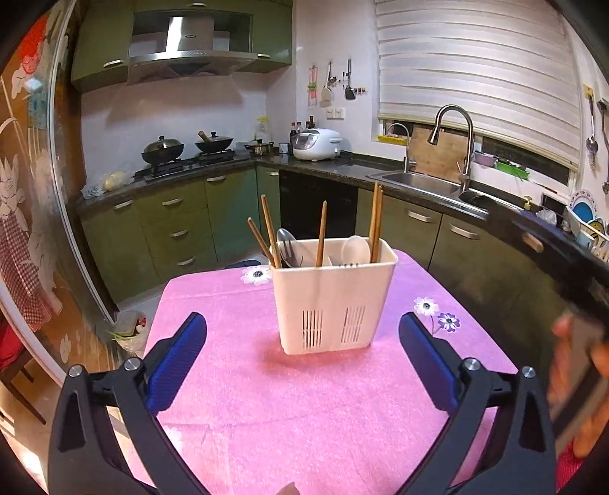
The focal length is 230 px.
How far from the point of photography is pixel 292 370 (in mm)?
297

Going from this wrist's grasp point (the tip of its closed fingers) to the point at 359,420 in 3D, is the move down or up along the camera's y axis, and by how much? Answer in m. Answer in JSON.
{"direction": "down", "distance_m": 0.173}

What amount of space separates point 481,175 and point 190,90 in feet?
7.198

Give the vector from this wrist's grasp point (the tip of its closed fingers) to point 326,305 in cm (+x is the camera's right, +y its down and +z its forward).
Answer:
(2.9, 2.9, 13.8)

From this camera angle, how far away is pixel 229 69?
144.4cm

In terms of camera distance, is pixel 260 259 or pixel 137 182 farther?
pixel 260 259

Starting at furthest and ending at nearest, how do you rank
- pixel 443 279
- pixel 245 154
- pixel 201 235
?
1. pixel 245 154
2. pixel 201 235
3. pixel 443 279

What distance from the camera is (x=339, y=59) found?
131.5cm

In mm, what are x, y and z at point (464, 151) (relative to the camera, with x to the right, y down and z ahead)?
(893, -542, 978)

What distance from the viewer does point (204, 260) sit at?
64.02 inches

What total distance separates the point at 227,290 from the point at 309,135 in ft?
3.976

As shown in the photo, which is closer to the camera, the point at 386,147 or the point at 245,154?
the point at 386,147

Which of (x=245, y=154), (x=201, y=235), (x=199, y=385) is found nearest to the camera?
(x=199, y=385)

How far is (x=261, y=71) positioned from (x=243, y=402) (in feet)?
7.919

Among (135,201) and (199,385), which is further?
(135,201)

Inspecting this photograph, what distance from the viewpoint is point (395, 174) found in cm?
111.5

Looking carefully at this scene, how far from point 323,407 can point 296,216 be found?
126.2cm

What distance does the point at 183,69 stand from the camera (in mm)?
1175

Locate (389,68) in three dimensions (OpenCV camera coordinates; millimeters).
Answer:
(590, -1232, 1154)

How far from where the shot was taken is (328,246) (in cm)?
29.7

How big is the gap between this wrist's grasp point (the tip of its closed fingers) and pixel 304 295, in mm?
127

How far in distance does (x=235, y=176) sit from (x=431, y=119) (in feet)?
4.423

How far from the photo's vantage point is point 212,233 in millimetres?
1588

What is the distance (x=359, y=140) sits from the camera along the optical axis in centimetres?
151.0

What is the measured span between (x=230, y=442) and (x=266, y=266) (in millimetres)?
383

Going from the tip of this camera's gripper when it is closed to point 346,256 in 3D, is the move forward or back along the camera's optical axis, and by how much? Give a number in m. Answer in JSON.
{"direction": "forward", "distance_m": 0.173}

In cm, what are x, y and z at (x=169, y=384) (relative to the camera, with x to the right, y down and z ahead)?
(-5.2, 5.2, 7.0)
